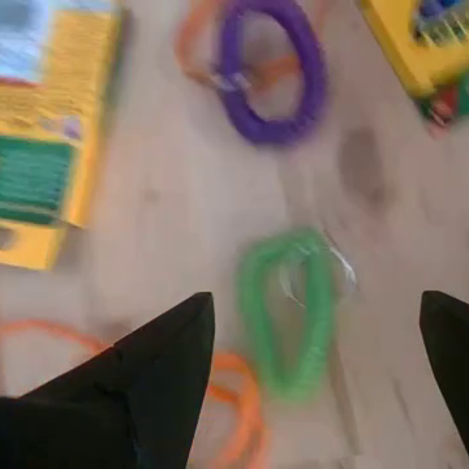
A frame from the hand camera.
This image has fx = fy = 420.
Query: how far is the hand from the purple coil near (282, 132) at the finger tips
(in cm) Tell me briefly.
Result: About 7.8 cm straight-line.
